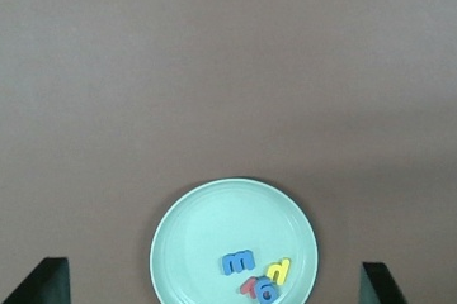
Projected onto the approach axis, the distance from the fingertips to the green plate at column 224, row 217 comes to 17 inches.
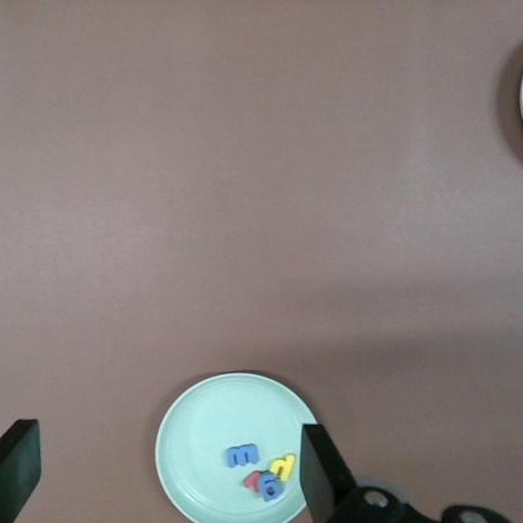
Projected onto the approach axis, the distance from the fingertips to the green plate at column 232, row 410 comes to 15 inches.
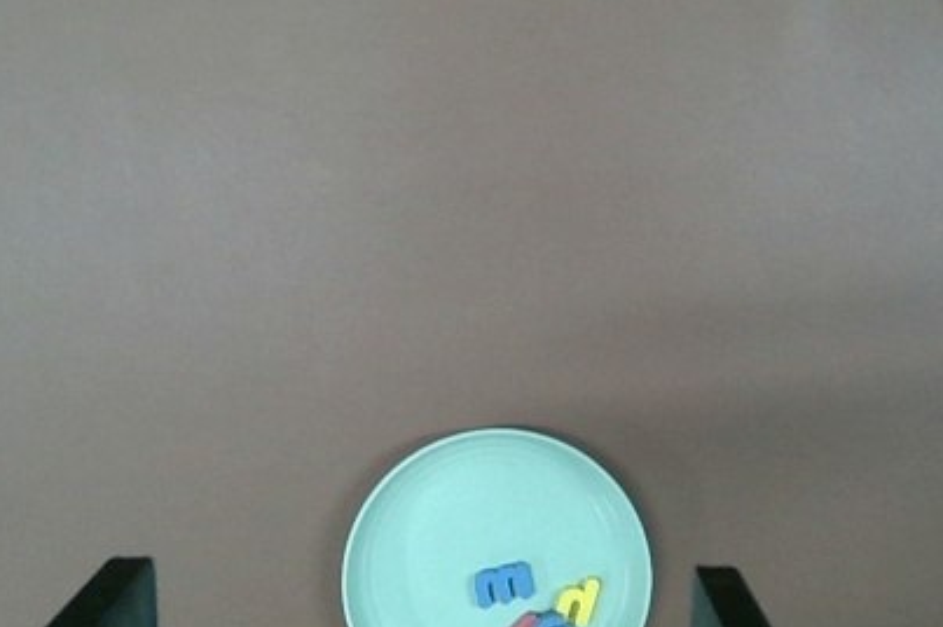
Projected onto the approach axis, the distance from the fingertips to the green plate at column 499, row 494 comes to 17 inches.
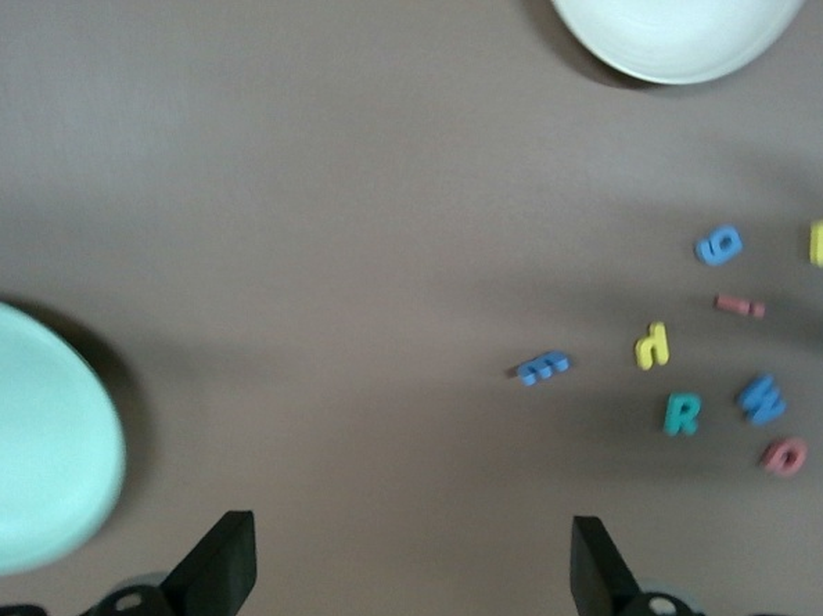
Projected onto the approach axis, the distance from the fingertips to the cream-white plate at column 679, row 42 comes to 9 inches.
